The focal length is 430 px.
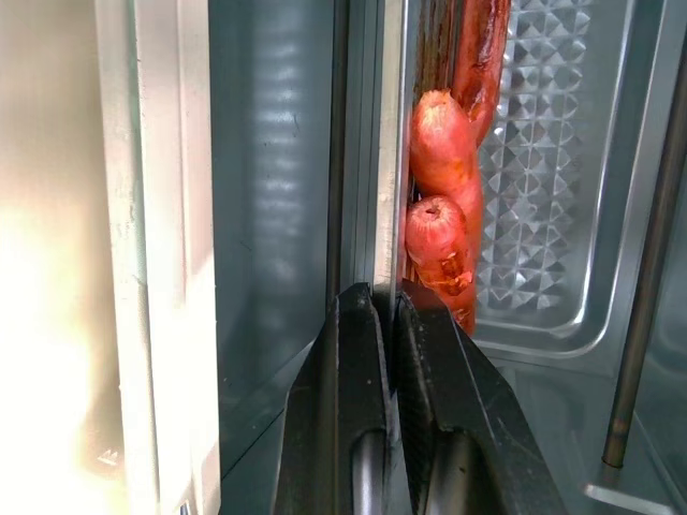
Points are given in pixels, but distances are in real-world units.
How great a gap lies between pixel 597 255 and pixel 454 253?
7.24 inches

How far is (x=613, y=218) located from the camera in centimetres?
23.2

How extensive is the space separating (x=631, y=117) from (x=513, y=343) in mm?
140

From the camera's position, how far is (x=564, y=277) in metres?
0.246

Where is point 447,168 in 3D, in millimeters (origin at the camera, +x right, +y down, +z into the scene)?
(24, -20, 94)

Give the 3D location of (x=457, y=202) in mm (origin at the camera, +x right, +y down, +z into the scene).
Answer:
(28, -13, 100)

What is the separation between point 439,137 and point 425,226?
0.019 meters

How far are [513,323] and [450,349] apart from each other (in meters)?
0.214

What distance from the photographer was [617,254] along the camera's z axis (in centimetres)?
23.4

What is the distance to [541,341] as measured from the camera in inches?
9.96

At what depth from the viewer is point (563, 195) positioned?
238mm

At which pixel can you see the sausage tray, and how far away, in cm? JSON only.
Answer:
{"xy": [537, 193], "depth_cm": 24.2}

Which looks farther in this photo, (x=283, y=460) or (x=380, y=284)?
(x=380, y=284)

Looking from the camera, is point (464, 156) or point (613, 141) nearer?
point (464, 156)

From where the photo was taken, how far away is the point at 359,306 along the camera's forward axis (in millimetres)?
80

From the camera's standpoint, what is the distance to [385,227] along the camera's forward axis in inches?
3.39

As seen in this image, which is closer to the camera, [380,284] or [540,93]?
[380,284]

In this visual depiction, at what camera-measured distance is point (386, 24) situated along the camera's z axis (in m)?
0.081
